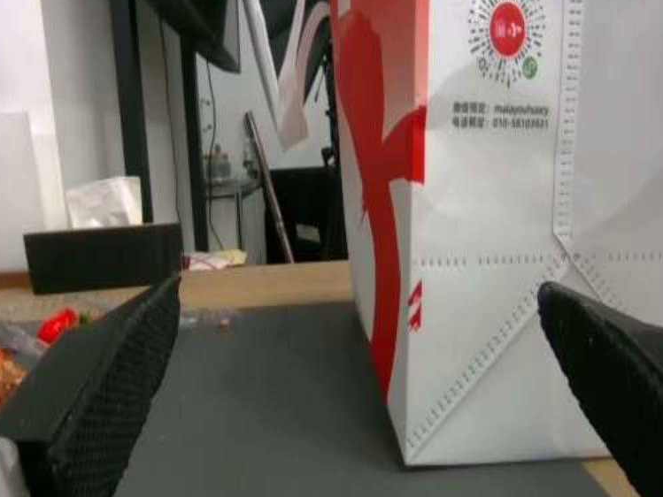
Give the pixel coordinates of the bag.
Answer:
[359,288]

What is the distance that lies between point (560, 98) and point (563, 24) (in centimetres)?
2.9

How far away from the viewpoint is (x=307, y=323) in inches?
20.11

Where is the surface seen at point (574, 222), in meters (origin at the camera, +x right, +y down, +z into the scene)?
(0.134, -0.011, 0.240)

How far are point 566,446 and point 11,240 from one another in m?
0.879

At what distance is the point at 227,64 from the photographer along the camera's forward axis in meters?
1.485

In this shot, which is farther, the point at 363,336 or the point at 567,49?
the point at 363,336

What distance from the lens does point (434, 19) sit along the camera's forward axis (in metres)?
0.228

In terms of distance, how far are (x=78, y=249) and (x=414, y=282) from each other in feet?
2.129

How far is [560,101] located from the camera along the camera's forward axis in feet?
0.771

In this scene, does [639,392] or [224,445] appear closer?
[639,392]

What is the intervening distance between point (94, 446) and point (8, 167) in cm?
84.3

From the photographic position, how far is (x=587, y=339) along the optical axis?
103 mm

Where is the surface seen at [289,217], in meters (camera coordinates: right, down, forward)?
(-0.271, -0.148, 2.729)

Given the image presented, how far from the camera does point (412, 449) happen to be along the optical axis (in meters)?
0.252

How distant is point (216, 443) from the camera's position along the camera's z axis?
0.301 metres

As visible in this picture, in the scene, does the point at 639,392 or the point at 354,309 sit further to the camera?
the point at 354,309

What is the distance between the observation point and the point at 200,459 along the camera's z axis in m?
0.286
